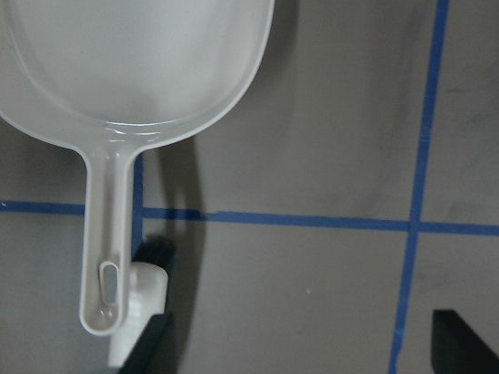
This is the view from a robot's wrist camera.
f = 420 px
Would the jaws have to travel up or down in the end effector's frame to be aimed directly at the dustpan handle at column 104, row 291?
down
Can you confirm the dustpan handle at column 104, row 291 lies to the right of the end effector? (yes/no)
No.
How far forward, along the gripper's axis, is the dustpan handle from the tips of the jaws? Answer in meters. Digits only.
0.130
